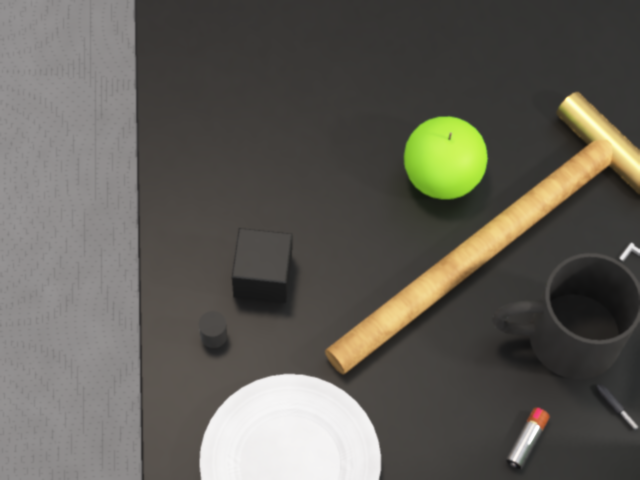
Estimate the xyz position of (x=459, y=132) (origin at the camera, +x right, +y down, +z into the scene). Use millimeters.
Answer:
(117, -90, 1192)

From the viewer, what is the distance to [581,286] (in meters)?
1.180

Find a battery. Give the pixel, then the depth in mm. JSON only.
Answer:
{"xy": [527, 438], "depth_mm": 1131}

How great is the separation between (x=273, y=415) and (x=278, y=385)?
0.96 inches

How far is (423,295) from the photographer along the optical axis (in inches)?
46.09

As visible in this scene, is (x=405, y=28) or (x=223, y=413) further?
(x=405, y=28)

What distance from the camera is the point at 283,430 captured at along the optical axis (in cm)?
114.0

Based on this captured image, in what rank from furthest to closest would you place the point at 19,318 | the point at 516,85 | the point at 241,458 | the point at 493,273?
the point at 19,318 → the point at 516,85 → the point at 493,273 → the point at 241,458

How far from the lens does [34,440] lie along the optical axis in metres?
1.867

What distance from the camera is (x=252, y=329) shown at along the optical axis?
3.874ft

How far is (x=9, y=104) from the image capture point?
2081mm

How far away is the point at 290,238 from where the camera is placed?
116.8 centimetres

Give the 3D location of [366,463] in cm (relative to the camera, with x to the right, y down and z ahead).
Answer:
(3.7, 17.6, 112.1)

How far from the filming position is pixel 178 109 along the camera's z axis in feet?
4.161

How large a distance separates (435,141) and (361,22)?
18.1 centimetres

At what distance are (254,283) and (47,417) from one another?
808mm

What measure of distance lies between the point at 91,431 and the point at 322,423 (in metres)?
0.799

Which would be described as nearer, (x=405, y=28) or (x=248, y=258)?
(x=248, y=258)
